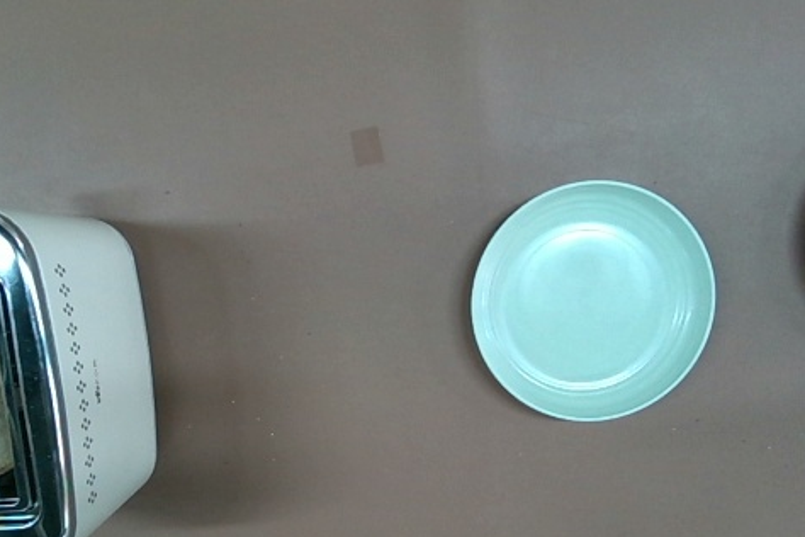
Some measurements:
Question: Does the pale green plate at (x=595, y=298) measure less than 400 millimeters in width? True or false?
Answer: True

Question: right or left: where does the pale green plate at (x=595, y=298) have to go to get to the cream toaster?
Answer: Left

